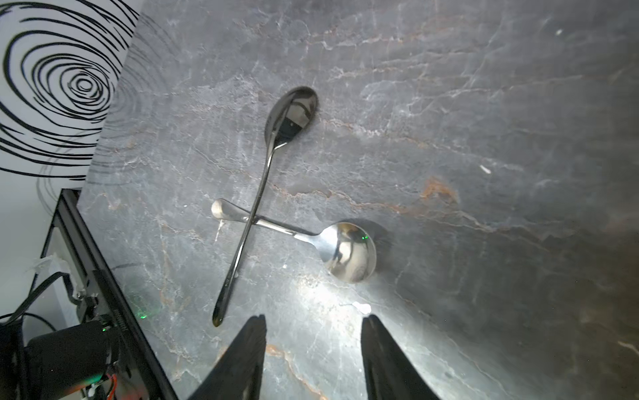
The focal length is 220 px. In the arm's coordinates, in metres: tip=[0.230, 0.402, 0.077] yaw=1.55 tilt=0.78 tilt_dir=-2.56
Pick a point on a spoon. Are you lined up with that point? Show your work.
Spoon: pixel (291, 114)
Going straight down, the gripper lands at: (359, 295)
Gap right in the image ≈ -0.048 m
Gap up in the image ≈ 0.125 m
Image right, in the arm's axes = (cos(yaw), sin(yaw)) = (cos(1.55), sin(1.55)) = (0.021, 1.000)
Image up, in the arm's axes = (-sin(yaw), cos(yaw)) = (-1.000, 0.021)
Move = gap right · image right + gap up · image up = -0.048 · (0.021, 1.000) + 0.125 · (-1.000, 0.021) = (-0.126, -0.045) m
Target = tip + move = (0.230, 0.402) + (-0.126, -0.045) = (0.104, 0.357) m
Distance to move = √((-0.126)² + (-0.045)²) = 0.134 m
Lined up (within 0.02 m)? 0.134 ≥ 0.02, so no
